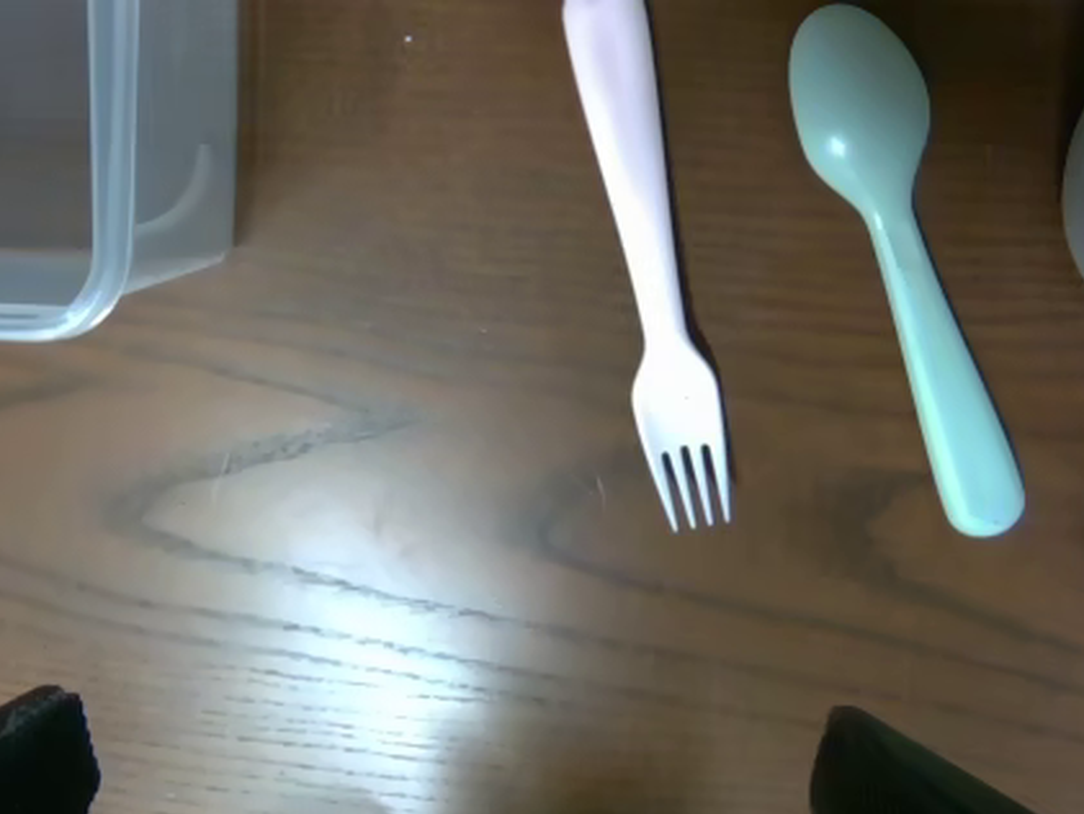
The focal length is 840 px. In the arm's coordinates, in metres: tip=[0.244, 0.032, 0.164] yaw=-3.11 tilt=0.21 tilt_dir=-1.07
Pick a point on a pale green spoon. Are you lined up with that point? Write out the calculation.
Pale green spoon: pixel (912, 287)
Going straight down, the gripper lands at: (497, 437)
Gap right in the picture ≈ 0.117 m
Gap up in the picture ≈ 0.048 m
Picture right, in the arm's axes = (cos(yaw), sin(yaw)) = (cos(-3.11), sin(-3.11)) = (-1.000, -0.032)
Picture up, in the arm's axes = (-sin(yaw), cos(yaw)) = (0.032, -1.000)
Move = gap right · picture right + gap up · picture up = 0.117 · (-1.000, -0.032) + 0.048 · (0.032, -1.000) = (-0.115, -0.052) m
Target = tip + move = (0.244, 0.032) + (-0.115, -0.052) = (0.129, -0.020) m
Distance to move = √((-0.115)² + (-0.052)²) = 0.126 m
Lined up (within 0.02 m)? 0.126 ≥ 0.02, so no
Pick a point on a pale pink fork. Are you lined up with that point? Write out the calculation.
Pale pink fork: pixel (655, 287)
Going straight down, the gripper lands at: (497, 437)
Gap right in the picture ≈ 0.045 m
Gap up in the picture ≈ 0.048 m
Picture right, in the arm's axes = (cos(yaw), sin(yaw)) = (cos(-3.11), sin(-3.11)) = (-1.000, -0.032)
Picture up, in the arm's axes = (-sin(yaw), cos(yaw)) = (0.032, -1.000)
Move = gap right · picture right + gap up · picture up = 0.045 · (-1.000, -0.032) + 0.048 · (0.032, -1.000) = (-0.043, -0.049) m
Target = tip + move = (0.244, 0.032) + (-0.043, -0.049) = (0.201, -0.017) m
Distance to move = √((-0.043)² + (-0.049)²) = 0.065 m
Lined up (within 0.02 m)? 0.065 ≥ 0.02, so no
